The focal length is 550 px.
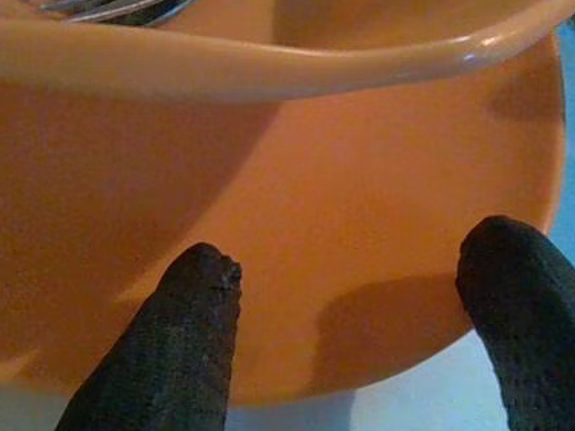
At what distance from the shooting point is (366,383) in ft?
0.344

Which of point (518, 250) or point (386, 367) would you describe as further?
point (386, 367)

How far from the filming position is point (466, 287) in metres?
0.097

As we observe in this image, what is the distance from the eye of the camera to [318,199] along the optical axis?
12.9 centimetres

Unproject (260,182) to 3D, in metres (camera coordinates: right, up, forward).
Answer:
(-0.006, 0.008, 0.132)

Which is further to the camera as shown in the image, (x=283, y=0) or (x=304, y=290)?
(x=283, y=0)

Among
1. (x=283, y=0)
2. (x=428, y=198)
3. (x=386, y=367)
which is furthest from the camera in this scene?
(x=283, y=0)

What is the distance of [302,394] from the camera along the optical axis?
0.104 meters

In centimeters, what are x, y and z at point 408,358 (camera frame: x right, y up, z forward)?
(2.4, -2.9, 10.6)

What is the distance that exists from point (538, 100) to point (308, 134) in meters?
0.061

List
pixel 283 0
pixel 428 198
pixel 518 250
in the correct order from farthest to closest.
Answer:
pixel 283 0 > pixel 428 198 > pixel 518 250

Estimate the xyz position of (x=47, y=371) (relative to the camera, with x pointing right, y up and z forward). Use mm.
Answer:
(-42, -27, 95)

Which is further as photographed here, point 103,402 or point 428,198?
point 428,198

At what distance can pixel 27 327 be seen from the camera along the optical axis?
9.9 cm

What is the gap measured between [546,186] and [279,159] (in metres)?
0.065

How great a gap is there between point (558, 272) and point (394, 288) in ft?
0.133

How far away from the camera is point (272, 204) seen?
128 millimetres

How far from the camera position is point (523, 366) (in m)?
0.075

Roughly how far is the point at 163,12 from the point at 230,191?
50 mm

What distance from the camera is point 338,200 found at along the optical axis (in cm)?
12.8

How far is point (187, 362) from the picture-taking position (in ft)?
0.227

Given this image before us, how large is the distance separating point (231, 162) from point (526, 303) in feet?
0.264

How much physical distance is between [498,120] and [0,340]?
4.78 inches
